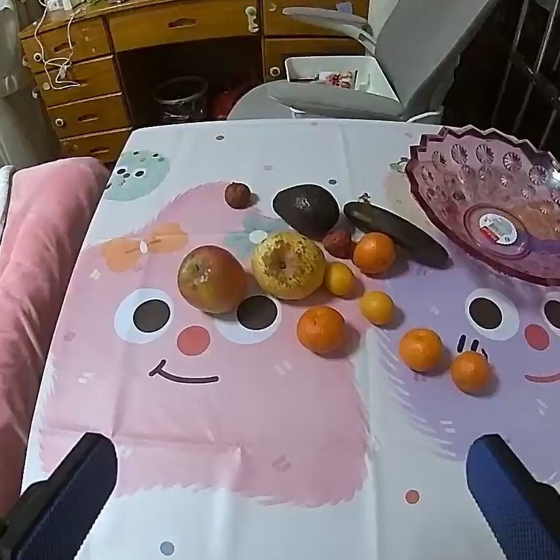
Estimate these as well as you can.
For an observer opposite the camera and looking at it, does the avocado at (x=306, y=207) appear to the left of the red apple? Yes
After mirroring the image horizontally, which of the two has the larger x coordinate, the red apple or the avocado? The red apple
